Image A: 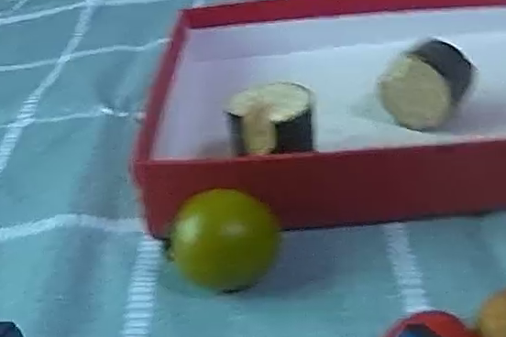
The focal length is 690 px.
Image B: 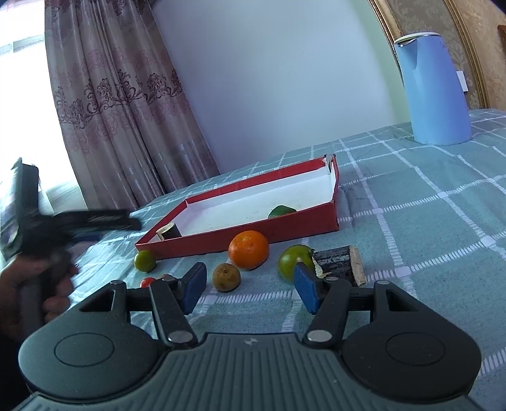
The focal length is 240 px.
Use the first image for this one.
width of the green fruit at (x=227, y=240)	1.4 inches
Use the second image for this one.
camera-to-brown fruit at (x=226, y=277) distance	8.6 inches
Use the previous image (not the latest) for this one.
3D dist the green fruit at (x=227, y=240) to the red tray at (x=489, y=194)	3.9 inches
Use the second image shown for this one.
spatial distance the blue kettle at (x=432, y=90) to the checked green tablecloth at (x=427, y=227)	12.9 inches
